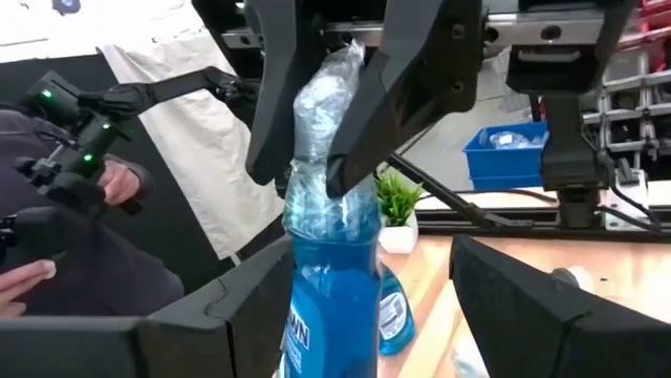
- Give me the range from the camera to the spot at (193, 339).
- about 4.7cm
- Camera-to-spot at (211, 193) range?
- about 236.8cm
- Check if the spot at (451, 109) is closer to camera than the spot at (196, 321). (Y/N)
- N
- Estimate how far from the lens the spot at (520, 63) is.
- about 14.8cm
